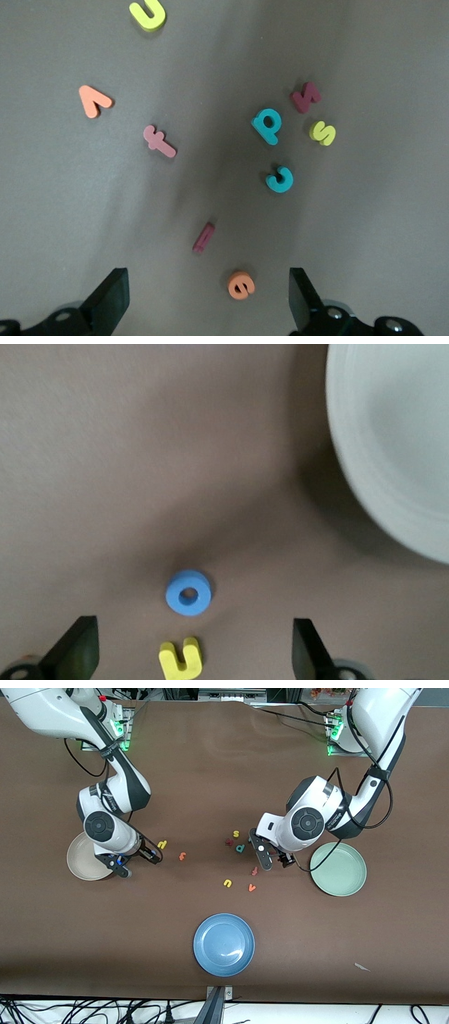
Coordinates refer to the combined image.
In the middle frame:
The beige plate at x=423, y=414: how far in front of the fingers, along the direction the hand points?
0.030 m.
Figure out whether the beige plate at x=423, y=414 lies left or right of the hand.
Right.
